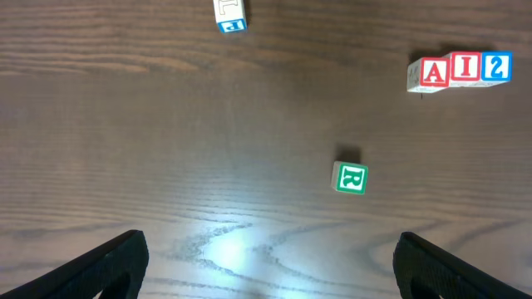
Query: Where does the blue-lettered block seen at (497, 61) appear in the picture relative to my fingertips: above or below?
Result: The blue-lettered block seen at (497, 61) appears above the fingertips in the picture.
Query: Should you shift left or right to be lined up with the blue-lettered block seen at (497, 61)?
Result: Right, judging by the image.
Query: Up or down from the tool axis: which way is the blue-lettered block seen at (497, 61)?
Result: It's up in the gripper's frame.
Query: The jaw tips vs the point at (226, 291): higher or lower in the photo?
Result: In the photo, the jaw tips appear higher than the point at (226, 291).
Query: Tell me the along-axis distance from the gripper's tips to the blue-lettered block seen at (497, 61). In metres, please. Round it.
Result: Roughly 0.21 m ahead of the tips.
